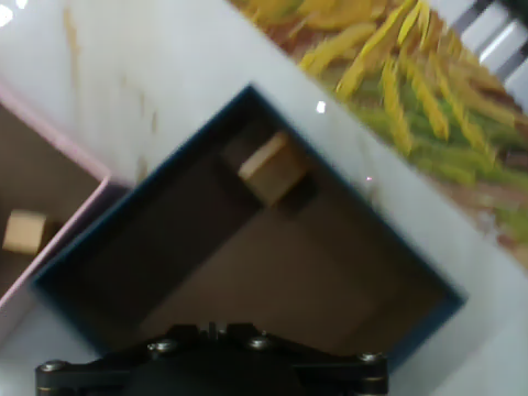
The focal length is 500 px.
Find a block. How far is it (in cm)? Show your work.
Pixel: (273, 171)
Endpoints: (251, 190), (295, 150)
Apparent size = √((295 - 251)² + (190 - 150)²) = 59 px
Real size ≈ 3.2 cm
Depth = focal length × real size / apparent size = 500 × 3.2 / 59 = 27.1 cm
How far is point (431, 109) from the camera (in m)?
0.30
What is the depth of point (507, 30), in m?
0.31
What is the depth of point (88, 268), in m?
0.30
